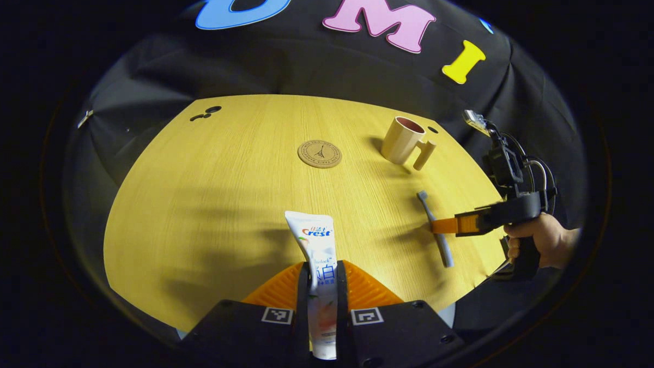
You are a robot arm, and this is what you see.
Prompt: Guess how far the spot at (297, 278) is from the lens. Tell me briefly.
Response: Looks like 10.8 cm.

Prompt: Tell me how far into the scene the spot at (449, 243) sits, measured from the camera. Tell me briefly.
Response: Maybe 24.6 cm.

Prompt: For this image, determine the depth of the spot at (191, 252). Tell me briefly.
Response: Its depth is about 15.6 cm.

Prompt: Please report the distance between the lens and the spot at (393, 106). Tell me briefly.
Response: 61.1 cm or so.

Prompt: Looking at this photo, is the spot at (426, 92) or the spot at (241, 225) farther from where the picture was taken? Tell me briefly.
Response: The spot at (426, 92) sits farther back.

Prompt: quick q: the spot at (175, 195) under 50 cm from the cam?
Response: yes

Prompt: What's the 3D distance the spot at (393, 106) to the spot at (297, 278)? Tell me briefly.
Response: Just about 73.0 cm.

Prompt: Please determine how far apart the spot at (426, 92) and the spot at (241, 225) are. Tell me briefly.
Response: About 78.0 cm.

